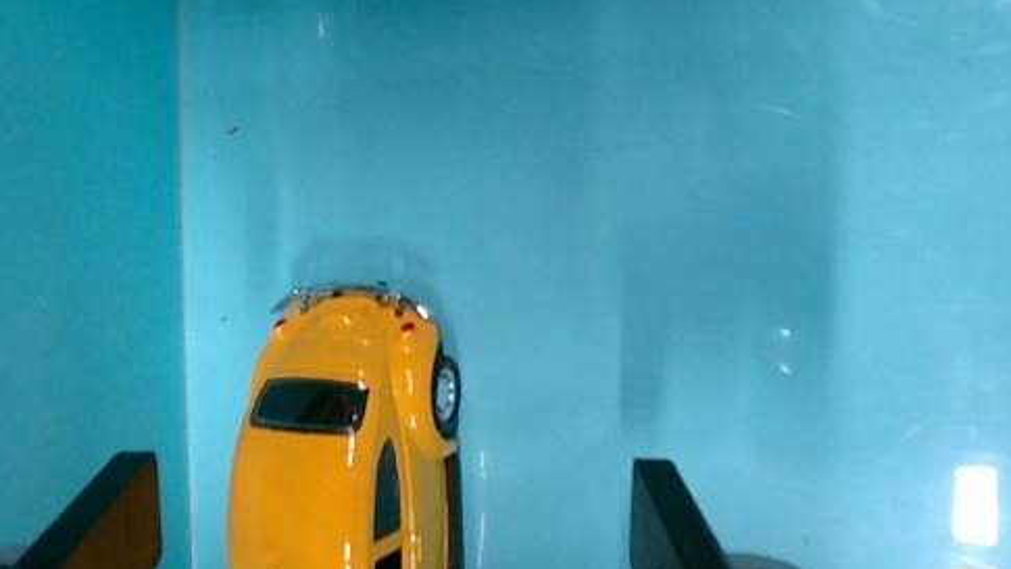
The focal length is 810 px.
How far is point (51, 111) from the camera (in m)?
0.180
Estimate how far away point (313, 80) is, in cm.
20.2
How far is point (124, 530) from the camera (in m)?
0.134
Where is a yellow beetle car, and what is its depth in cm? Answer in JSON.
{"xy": [336, 513], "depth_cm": 16.1}
